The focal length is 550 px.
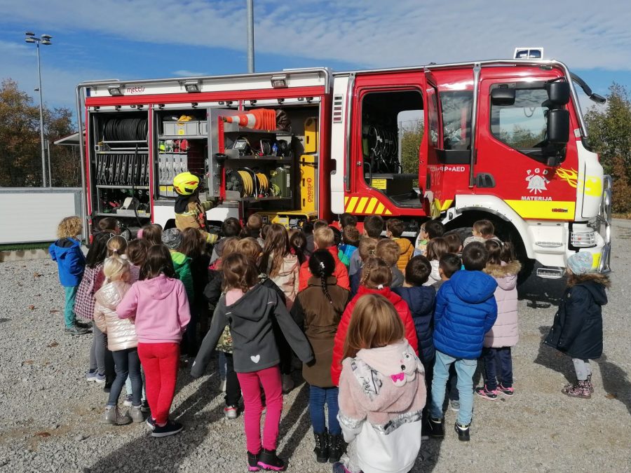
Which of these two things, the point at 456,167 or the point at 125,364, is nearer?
the point at 125,364

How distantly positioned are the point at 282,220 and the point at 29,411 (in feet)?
14.1

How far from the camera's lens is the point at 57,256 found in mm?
6325

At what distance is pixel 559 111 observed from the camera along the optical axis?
21.2 ft

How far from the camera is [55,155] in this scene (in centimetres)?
3525

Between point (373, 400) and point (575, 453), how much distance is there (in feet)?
7.31

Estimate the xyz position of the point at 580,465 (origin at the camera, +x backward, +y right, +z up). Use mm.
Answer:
(-3827, 1837, -1587)

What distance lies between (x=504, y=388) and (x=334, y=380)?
7.29ft

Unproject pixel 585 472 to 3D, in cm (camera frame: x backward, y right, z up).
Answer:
(-374, 183, -160)

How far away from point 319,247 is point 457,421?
1.85m

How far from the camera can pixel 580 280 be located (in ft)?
15.3

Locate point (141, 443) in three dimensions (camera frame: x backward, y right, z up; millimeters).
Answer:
(-4057, -1287, -1533)

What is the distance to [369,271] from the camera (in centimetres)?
357

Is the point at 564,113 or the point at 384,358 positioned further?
the point at 564,113

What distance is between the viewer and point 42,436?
13.7 feet

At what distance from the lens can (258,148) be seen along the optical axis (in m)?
7.85

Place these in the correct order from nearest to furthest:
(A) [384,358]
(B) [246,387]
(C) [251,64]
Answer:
(A) [384,358], (B) [246,387], (C) [251,64]

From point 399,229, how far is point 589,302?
2.07 meters

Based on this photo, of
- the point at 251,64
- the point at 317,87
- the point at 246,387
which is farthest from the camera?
the point at 251,64

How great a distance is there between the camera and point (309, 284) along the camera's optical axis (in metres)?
3.81

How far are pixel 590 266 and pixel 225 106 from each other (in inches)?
218

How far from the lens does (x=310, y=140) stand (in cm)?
815

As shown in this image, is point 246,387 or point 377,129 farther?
point 377,129
